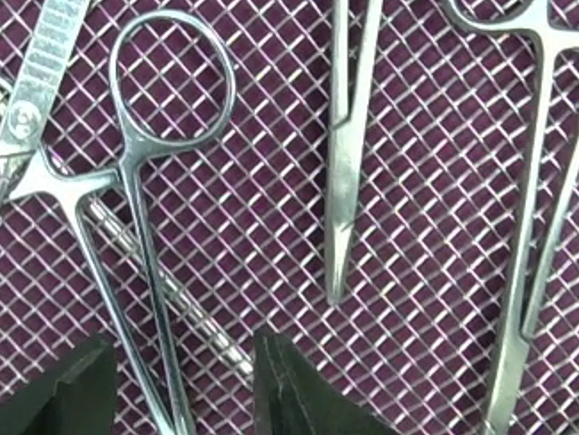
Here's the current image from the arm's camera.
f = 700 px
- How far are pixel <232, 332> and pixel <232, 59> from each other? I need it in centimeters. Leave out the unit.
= 6.6
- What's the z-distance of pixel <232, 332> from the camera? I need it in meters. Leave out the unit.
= 0.173
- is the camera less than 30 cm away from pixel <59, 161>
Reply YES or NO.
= YES
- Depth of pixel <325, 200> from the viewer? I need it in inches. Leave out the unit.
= 6.6
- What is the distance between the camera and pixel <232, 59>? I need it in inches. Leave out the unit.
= 6.2
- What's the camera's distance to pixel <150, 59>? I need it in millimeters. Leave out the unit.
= 157
